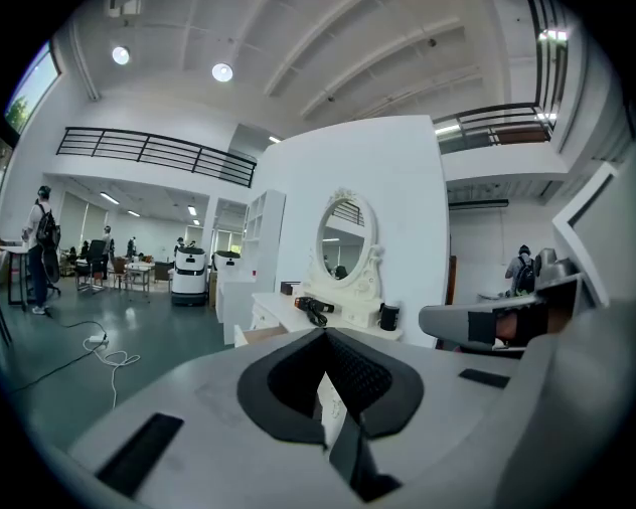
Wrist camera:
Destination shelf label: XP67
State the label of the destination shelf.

The destination shelf is labelled XP67.

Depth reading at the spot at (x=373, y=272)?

0.80 meters

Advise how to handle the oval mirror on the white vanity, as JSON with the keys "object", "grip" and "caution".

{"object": "oval mirror", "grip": "hold it by the frame or base, not the glass", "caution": "move it slowly and avoid knocking or pressing on the glass"}

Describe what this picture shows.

A wide-angle view past a gripper shows a white vanity with an ornate oval mirror in a large, high-ceilinged room with a green floor, where people wearing backpacks stand in the background.

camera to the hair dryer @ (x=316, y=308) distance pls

0.82 meters

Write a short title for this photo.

White vanity in a robotics workspace

